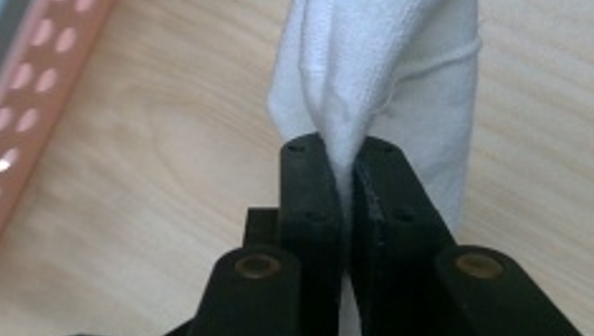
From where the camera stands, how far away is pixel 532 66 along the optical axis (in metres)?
0.188

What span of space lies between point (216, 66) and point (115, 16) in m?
0.043

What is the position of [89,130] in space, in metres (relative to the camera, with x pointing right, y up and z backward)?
(-0.077, 0.014, -0.202)

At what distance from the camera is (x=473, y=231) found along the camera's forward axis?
19.3cm

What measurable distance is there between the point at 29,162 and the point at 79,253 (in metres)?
0.038

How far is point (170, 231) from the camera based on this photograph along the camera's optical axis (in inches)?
7.95

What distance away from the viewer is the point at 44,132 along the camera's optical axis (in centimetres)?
19.7

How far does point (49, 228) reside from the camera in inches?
8.10

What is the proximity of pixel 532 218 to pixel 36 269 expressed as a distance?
181mm

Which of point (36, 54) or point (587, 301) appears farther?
point (587, 301)

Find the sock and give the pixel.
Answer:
(385,34)

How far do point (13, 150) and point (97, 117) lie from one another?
0.031 meters

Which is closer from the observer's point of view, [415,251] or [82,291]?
[415,251]

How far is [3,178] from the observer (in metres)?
0.186

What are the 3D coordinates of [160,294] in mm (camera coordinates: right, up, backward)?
(-50, -46, -204)

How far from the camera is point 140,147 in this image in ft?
0.660

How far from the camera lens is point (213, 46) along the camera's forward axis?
197mm

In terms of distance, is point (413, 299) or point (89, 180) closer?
point (413, 299)
